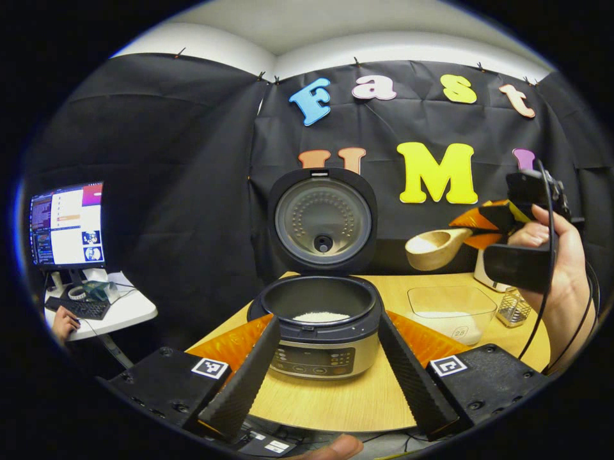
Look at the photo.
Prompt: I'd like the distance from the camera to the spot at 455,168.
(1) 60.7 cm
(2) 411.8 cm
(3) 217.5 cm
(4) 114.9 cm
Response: 1

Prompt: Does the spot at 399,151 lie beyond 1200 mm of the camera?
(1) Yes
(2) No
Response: 2

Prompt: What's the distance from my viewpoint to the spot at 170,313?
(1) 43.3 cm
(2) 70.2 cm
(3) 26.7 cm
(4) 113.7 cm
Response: 2

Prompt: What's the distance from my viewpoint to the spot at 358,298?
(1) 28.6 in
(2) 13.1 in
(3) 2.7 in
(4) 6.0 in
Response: 2

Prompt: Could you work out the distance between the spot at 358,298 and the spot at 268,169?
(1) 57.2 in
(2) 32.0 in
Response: 2

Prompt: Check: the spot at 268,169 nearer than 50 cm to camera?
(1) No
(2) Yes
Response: 1

